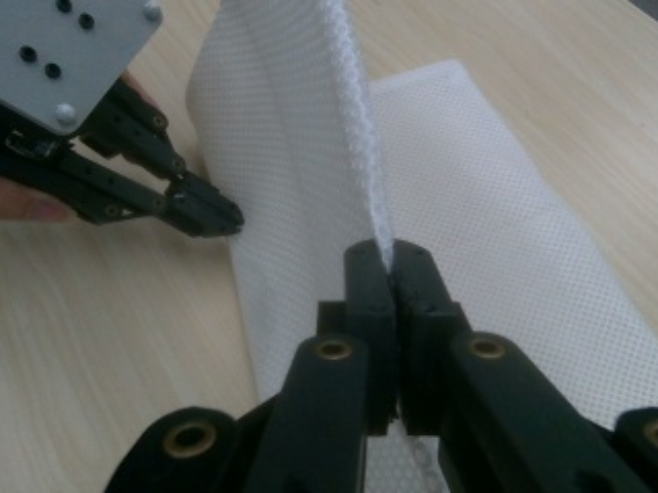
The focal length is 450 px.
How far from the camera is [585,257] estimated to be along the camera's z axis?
0.925 ft

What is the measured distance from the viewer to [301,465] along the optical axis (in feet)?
0.159

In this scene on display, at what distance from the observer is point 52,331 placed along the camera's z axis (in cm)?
24.8

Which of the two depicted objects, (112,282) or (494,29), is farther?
(494,29)

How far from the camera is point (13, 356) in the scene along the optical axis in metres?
0.241

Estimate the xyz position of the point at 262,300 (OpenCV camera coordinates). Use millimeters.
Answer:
(-35, 29, 240)

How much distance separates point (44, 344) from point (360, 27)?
1.038 ft

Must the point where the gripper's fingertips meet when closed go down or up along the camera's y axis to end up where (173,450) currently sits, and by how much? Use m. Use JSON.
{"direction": "down", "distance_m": 0.018}

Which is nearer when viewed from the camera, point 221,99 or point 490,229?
point 221,99

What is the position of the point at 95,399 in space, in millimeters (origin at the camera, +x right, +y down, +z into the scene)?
(-121, 80, 235)

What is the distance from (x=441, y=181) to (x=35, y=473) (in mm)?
279

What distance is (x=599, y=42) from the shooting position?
1.213 feet

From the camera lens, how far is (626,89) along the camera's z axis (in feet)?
1.143

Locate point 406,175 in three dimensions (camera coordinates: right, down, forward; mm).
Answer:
(53, -48, 302)

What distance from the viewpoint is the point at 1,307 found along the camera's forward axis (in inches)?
9.92

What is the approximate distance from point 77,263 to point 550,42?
0.393m

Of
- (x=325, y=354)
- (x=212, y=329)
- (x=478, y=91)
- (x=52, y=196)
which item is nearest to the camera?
(x=325, y=354)

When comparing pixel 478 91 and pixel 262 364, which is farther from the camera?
pixel 478 91

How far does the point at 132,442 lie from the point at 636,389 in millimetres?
276

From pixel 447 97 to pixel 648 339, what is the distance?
0.211 meters

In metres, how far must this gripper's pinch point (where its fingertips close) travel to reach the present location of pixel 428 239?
0.178

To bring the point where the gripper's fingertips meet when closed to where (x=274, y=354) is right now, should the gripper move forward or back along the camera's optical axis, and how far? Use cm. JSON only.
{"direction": "forward", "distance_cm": 11.8}

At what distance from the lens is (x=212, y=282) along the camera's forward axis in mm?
265

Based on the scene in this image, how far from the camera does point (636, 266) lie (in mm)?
283

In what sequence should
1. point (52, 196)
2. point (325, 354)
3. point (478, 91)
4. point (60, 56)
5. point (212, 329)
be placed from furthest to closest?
point (478, 91)
point (212, 329)
point (52, 196)
point (60, 56)
point (325, 354)

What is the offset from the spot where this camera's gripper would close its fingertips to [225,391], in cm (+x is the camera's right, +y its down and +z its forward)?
(-6.7, 7.0, 12.6)

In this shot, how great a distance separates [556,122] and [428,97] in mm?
98
